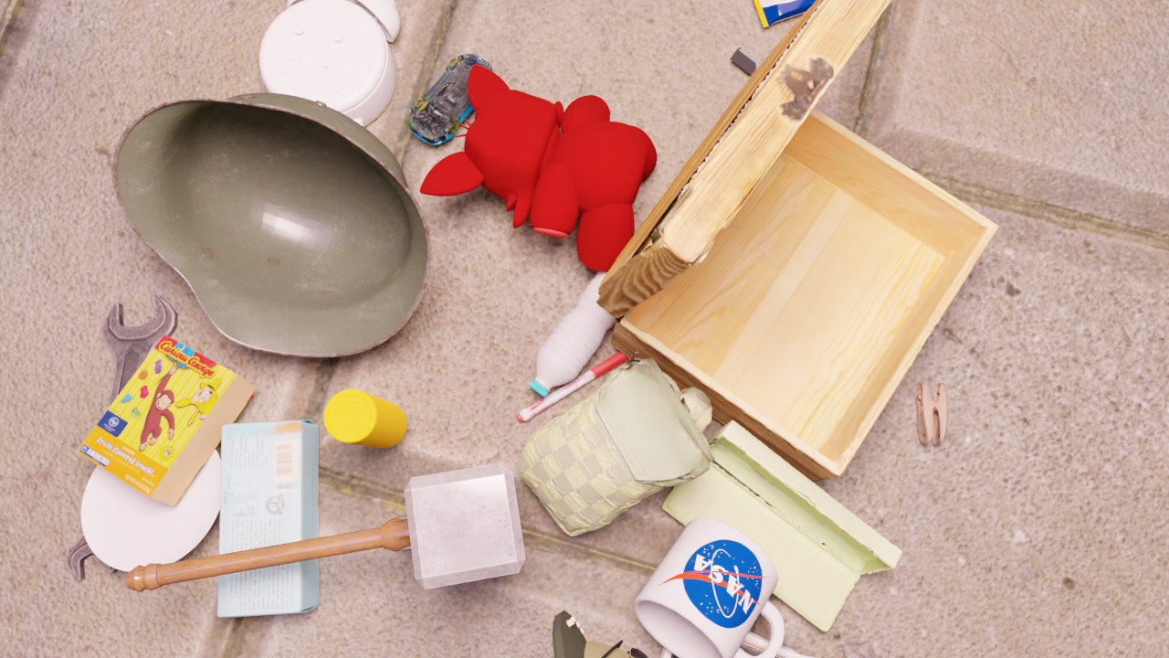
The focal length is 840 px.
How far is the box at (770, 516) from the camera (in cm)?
74.5
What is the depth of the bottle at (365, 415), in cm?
73.2
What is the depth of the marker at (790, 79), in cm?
84.9
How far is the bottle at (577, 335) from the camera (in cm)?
79.4
